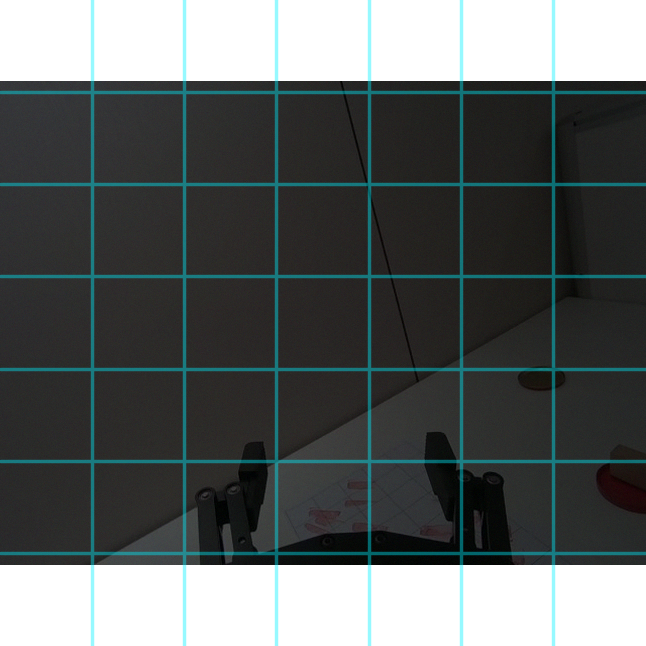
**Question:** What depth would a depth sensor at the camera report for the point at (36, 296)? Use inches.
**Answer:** approximately 17.9 in

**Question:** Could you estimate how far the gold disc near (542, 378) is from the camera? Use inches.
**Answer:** approximately 21.9 in

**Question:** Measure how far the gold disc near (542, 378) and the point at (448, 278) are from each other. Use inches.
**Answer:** approximately 9.9 in

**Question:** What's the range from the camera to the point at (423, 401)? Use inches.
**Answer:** approximately 22.0 in

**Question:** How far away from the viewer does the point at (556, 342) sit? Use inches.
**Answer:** approximately 25.3 in

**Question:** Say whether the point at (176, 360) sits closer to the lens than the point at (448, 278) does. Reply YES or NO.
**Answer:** YES

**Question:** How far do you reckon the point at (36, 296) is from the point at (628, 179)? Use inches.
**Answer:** approximately 37.5 in

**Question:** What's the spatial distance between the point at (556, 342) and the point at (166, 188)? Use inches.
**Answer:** approximately 24.8 in

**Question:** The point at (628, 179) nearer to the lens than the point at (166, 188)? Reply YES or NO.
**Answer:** NO

